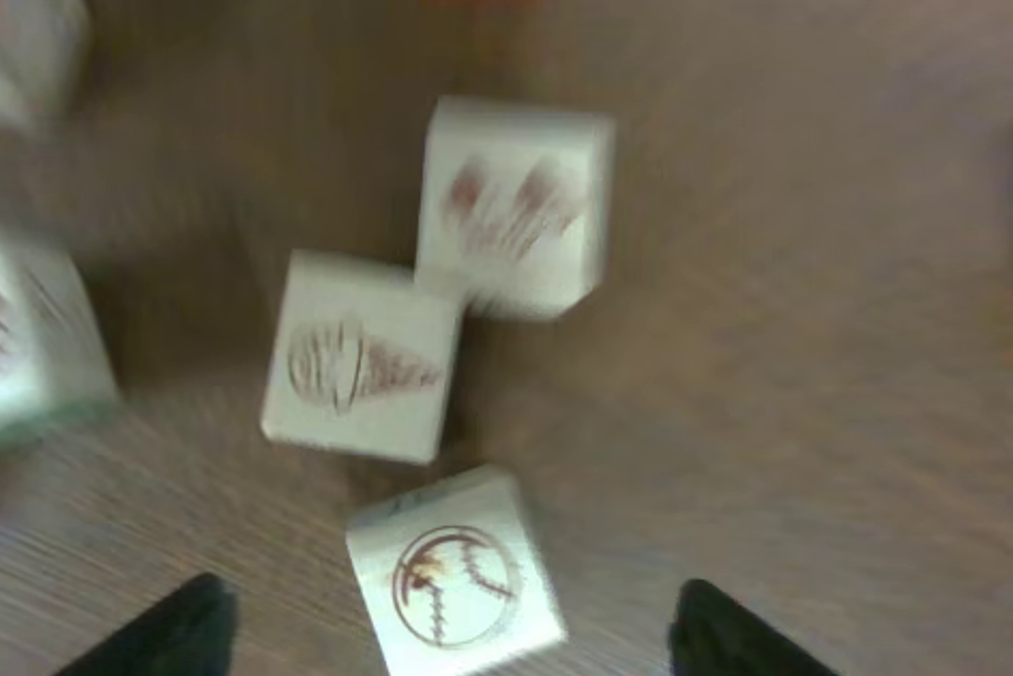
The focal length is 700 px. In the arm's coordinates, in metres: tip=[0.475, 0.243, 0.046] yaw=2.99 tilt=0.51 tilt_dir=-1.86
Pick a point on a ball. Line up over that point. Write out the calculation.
Ball: pixel (453, 582)
Spot straight below the gripper: (438, 576)
Gap right in the image ≈ 0.002 m
Gap up in the image ≈ -0.002 m
Image right, in the arm's axes = (cos(yaw), sin(yaw)) = (cos(2.99), sin(2.99)) = (-0.989, 0.151)
Image up, in the arm's axes = (-sin(yaw), cos(yaw)) = (-0.151, -0.989)
Move = gap right * image right + gap up * image up = 0.002 * (-0.989, 0.151) + (-0.002) * (-0.151, -0.989) = (-0.002, 0.002) m
Goal = tip + move = (0.475, 0.243) + (-0.002, 0.002) = (0.473, 0.245) m
Distance to move = sqrt((-0.002)^2 + 0.002^2) = 0.003 m
Lined up before the move (within 0.02 m)? 0.003 < 0.02, so yes
